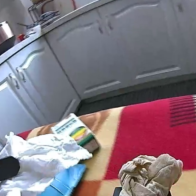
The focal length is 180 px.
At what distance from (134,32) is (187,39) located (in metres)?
0.34

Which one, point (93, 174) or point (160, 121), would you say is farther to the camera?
point (160, 121)

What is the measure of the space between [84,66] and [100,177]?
1.23 metres

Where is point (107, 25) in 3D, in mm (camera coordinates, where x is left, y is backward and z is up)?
(-39, -1171, 490)

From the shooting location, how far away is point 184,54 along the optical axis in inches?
44.68

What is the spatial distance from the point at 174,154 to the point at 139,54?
1116 millimetres

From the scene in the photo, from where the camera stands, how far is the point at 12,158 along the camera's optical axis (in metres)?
0.14

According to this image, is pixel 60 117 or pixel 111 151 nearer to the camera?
pixel 111 151

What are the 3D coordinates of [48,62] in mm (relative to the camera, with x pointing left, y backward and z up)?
(367, -1325, 272)

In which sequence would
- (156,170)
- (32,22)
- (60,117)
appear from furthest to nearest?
(32,22), (60,117), (156,170)

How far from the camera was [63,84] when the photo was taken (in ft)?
4.67

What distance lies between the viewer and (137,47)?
1.21m

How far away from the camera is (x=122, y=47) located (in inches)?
48.57

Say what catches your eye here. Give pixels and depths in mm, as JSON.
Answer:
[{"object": "white wad", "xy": [41, 162], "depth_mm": 133}, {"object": "crumpled beige paper ball", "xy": [148, 174], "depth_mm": 99}]

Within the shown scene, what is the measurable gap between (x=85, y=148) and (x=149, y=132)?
0.307ft

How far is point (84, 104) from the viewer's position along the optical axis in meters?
1.60

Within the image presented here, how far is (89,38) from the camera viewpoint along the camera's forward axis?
4.128 ft

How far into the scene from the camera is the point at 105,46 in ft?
4.16
